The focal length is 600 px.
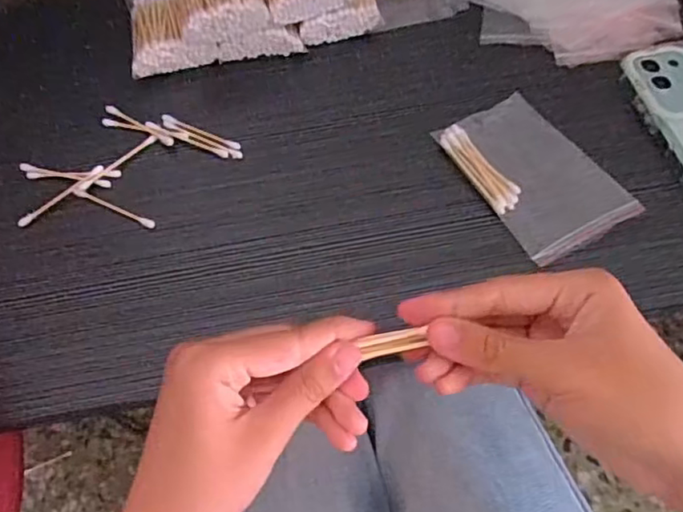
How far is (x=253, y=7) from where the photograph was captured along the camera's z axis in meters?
0.441

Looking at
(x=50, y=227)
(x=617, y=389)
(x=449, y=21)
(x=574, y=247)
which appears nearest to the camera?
(x=617, y=389)

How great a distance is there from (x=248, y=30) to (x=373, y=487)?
1.115 ft

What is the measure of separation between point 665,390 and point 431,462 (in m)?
0.162

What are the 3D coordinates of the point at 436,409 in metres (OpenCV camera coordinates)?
(0.056, 0.092, 0.367)

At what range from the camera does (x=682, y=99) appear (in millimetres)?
436

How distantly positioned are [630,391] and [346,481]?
0.596 feet

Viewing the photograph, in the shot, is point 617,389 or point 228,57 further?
point 228,57

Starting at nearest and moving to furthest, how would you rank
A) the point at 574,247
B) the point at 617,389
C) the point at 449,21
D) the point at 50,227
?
the point at 617,389 → the point at 574,247 → the point at 50,227 → the point at 449,21

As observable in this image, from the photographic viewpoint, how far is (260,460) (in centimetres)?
24.8

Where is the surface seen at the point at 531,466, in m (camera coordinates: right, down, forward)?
(0.110, 0.123, 0.362)

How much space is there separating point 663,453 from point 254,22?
381mm

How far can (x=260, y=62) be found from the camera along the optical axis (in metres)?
0.489

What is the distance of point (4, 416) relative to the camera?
0.413m

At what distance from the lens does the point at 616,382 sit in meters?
0.242

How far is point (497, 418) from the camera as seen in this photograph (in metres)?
0.365

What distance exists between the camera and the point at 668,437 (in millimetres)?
235

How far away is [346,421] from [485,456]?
0.418 ft

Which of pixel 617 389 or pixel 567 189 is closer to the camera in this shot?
pixel 617 389

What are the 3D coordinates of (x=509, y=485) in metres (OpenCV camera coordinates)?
(0.095, 0.131, 0.353)

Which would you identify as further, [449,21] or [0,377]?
[449,21]

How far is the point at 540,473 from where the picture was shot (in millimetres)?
363

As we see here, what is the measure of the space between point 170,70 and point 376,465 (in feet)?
1.096
